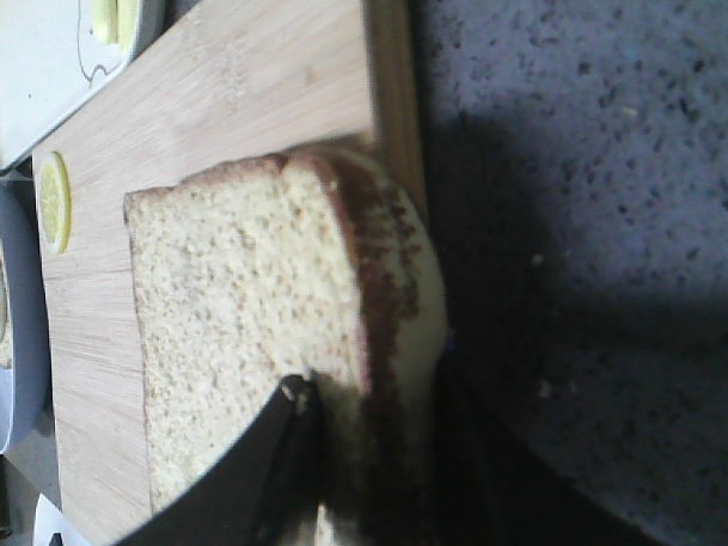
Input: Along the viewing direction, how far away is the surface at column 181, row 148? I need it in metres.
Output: Along the camera's viewing axis, the surface at column 181, row 148 is 0.22 metres out.
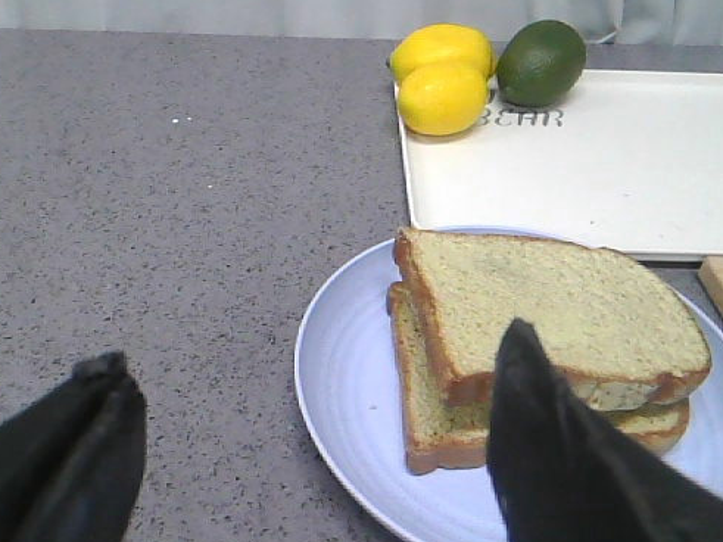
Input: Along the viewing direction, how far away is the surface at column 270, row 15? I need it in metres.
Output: Along the camera's viewing axis, the surface at column 270, row 15 is 0.72 metres out.
